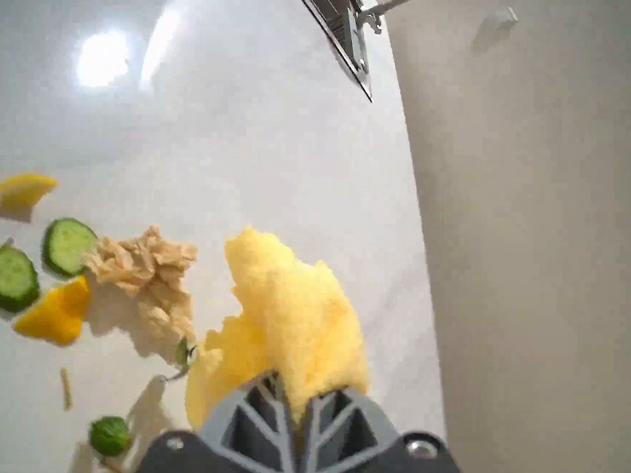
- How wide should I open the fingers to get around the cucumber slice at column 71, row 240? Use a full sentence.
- Side to side, the width of the cucumber slice at column 71, row 240 is about 2.1 cm.
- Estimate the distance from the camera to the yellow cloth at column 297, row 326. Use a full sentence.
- The camera sees the yellow cloth at column 297, row 326 at a depth of 10.0 cm.
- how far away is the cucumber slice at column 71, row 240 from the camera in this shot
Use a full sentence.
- The camera's distance to the cucumber slice at column 71, row 240 comes out to 17.1 cm.
